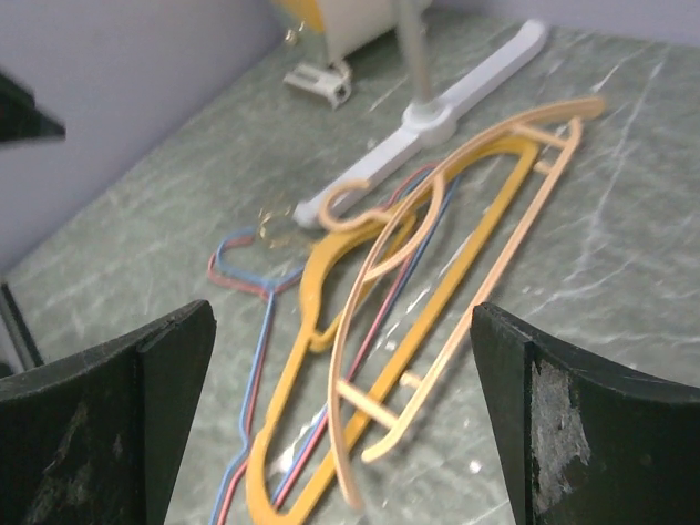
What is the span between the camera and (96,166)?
65.8cm

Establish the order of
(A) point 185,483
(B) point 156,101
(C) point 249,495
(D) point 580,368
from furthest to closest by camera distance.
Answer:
(B) point 156,101, (A) point 185,483, (C) point 249,495, (D) point 580,368

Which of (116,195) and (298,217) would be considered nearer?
(298,217)

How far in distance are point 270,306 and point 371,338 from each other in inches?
4.31

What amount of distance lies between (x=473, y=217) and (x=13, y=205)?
619 millimetres

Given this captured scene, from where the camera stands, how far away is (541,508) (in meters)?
0.10

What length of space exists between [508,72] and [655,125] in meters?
0.17

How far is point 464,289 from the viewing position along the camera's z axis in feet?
1.24

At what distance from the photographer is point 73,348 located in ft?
1.61

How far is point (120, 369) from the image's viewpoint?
0.09 metres

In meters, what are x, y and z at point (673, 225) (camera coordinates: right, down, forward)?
(0.267, -0.031, 0.349)

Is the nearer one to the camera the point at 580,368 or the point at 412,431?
the point at 580,368

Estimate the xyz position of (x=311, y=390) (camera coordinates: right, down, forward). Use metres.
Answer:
(-0.032, 0.109, 0.372)

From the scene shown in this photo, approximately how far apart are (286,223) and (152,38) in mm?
380

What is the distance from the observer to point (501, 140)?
43.9cm

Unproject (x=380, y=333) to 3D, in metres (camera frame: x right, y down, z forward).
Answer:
(0.027, 0.062, 0.381)

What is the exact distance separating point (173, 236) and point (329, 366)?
286 millimetres

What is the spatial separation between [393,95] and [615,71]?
0.826 ft

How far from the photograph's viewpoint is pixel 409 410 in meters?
0.32

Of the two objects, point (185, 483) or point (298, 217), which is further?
point (298, 217)

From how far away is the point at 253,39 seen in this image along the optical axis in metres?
0.73

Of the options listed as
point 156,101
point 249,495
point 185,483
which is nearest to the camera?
point 249,495

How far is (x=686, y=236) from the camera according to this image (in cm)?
34.1
